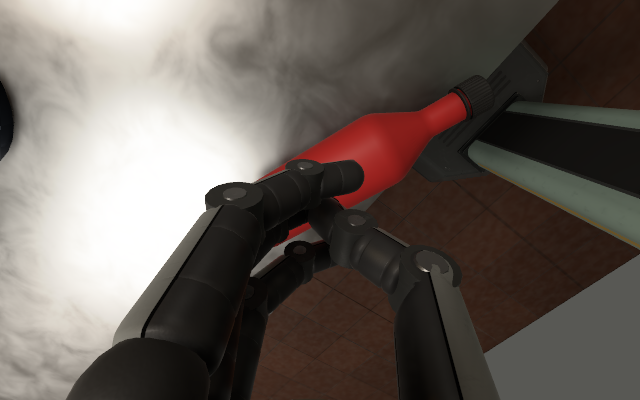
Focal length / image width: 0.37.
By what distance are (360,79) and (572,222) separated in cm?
169.4

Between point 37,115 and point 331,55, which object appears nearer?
point 331,55

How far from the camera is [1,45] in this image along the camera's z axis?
23.5 centimetres

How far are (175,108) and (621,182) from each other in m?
0.726

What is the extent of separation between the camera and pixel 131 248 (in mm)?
329

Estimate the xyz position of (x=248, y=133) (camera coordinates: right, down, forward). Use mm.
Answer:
(-75, -70, 266)

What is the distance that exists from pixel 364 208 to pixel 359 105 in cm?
11.6

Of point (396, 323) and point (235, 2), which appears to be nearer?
point (396, 323)

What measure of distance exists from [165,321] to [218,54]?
25.9 centimetres

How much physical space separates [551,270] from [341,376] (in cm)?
154.8

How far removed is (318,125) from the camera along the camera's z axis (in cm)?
26.2

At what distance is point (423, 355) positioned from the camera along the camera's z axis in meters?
0.064

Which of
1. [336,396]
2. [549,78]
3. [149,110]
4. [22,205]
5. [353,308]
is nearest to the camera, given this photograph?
[149,110]

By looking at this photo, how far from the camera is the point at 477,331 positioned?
1.669m

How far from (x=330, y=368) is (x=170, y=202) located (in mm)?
1993

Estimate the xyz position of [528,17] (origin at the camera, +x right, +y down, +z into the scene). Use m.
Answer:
(0.183, -0.160, 0.222)

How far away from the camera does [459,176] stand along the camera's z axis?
0.991 metres

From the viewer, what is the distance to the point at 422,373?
6.1 centimetres

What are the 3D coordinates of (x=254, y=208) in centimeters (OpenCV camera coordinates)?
(-1.9, 0.3, 7.5)

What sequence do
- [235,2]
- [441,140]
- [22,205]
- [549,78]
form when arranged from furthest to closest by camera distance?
[549,78] → [441,140] → [22,205] → [235,2]

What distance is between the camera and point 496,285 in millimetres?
1505

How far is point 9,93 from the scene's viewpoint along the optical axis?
0.253 metres

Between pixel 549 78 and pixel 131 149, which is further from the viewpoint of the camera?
pixel 549 78
